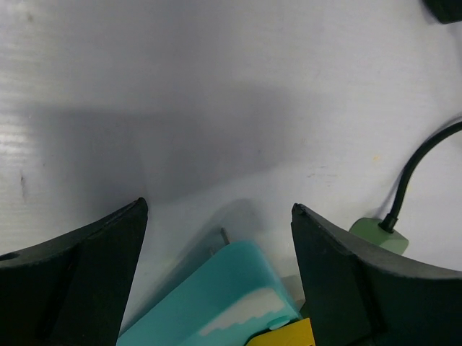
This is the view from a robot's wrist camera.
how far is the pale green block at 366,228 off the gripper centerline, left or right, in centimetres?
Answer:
12.2 cm to the right.
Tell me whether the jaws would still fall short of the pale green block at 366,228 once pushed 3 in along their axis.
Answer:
No.
